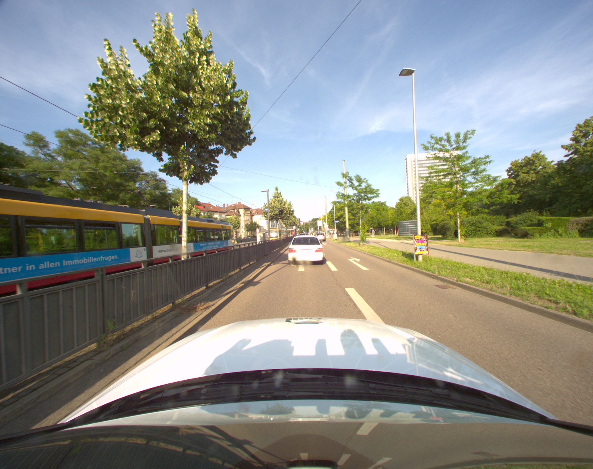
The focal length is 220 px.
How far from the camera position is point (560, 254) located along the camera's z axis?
29.4ft

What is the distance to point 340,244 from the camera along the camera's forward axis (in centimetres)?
2658

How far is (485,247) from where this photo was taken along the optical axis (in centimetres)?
1316

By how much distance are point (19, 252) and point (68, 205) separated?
7.20ft

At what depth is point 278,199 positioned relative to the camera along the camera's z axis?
2486 cm

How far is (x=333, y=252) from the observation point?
17471mm

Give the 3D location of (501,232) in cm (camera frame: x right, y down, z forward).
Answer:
(2069, -4, 2290)

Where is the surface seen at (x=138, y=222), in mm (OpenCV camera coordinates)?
(-8484, -557, 11584)

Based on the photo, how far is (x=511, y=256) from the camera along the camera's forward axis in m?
9.42

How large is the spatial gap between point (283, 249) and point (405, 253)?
33.8ft

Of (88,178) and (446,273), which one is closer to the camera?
(446,273)

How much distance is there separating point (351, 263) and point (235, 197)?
23.8 metres

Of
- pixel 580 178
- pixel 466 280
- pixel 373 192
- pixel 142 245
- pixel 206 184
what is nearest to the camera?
pixel 466 280

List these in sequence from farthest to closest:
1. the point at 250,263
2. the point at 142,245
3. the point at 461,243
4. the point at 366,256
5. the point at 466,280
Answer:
1. the point at 461,243
2. the point at 366,256
3. the point at 142,245
4. the point at 250,263
5. the point at 466,280

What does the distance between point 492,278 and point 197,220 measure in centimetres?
1857

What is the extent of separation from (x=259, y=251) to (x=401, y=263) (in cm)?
704

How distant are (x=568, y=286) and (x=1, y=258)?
1449 centimetres

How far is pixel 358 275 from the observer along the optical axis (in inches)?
319

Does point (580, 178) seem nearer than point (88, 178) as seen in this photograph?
No

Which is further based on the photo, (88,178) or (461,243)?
(88,178)

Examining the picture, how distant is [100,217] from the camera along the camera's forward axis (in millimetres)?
9447

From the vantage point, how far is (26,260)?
6883mm

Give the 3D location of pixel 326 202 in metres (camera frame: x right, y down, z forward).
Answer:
(7.19, -8.41, 61.18)
